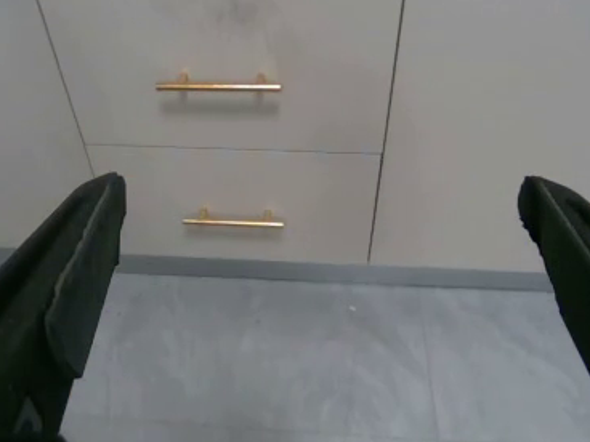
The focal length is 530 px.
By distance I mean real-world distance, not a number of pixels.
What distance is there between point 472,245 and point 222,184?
1.298 feet

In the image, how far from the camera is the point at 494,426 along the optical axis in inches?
29.47

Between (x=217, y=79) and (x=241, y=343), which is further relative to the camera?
(x=241, y=343)

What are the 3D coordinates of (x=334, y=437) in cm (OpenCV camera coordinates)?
(5.6, 31.3, 75.8)

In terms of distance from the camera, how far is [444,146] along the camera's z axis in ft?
2.231

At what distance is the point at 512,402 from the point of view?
775mm

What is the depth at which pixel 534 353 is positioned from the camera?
2.734 ft

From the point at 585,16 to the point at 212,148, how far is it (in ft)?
1.530

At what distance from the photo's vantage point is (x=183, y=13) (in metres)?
0.571

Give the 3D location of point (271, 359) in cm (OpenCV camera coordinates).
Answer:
(-3.8, 22.4, 84.8)

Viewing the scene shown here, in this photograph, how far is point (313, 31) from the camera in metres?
0.576

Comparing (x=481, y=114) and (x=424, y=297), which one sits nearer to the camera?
(x=481, y=114)

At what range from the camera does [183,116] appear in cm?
66.8

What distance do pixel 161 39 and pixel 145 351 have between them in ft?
1.715

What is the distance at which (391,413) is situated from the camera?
0.775m

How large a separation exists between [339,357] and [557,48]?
0.538 meters

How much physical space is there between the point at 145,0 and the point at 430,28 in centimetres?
31.6

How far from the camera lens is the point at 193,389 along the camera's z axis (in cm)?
81.8

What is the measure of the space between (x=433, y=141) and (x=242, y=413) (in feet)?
1.587

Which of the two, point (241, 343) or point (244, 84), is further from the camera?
point (241, 343)

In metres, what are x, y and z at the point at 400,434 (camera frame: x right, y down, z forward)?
(0.150, 0.307, 0.758)
